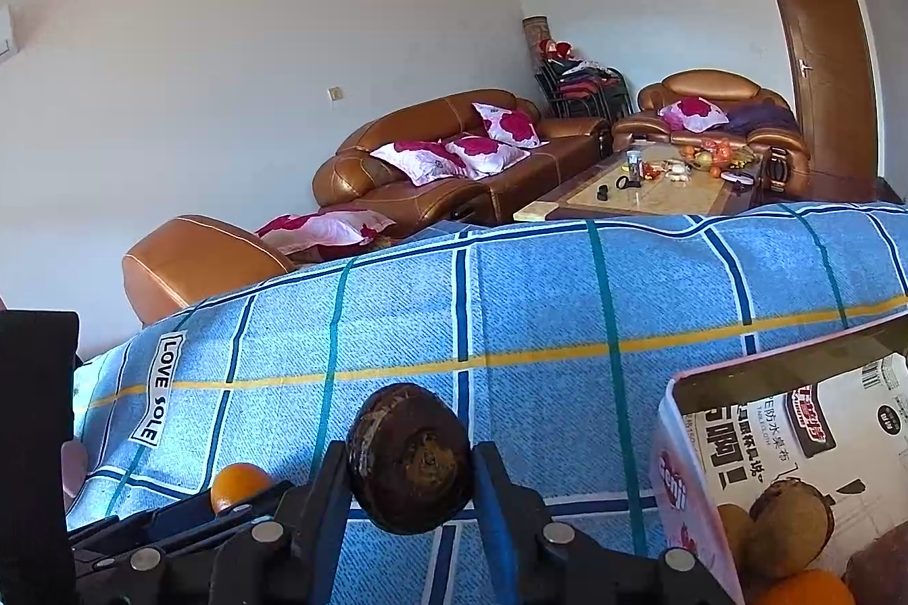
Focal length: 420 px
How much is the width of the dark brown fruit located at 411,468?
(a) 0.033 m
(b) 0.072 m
a
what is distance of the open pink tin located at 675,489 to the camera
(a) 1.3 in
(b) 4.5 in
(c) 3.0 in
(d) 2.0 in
b
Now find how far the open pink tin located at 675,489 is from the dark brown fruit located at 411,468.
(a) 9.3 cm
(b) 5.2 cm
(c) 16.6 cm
a
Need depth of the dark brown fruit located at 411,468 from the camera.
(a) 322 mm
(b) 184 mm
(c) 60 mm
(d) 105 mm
d
